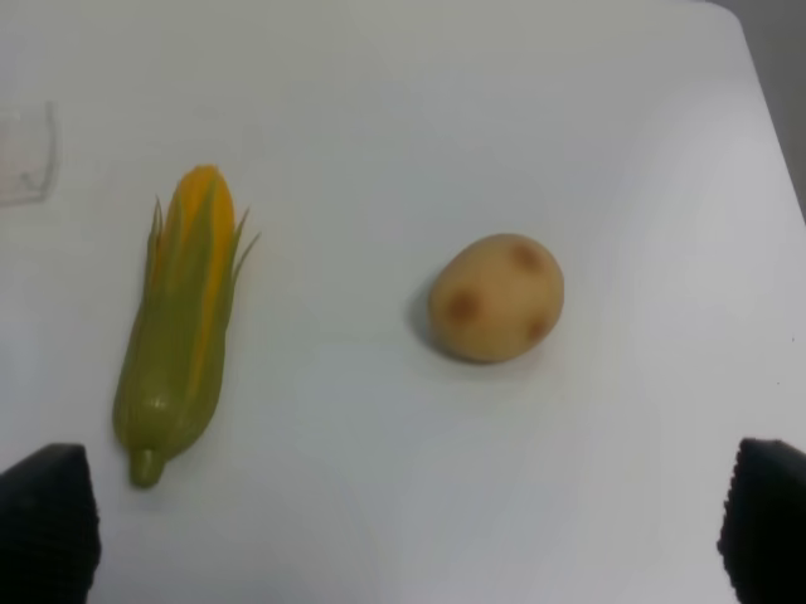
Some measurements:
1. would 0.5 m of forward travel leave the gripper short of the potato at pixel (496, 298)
Nope.
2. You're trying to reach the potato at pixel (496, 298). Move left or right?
Right.
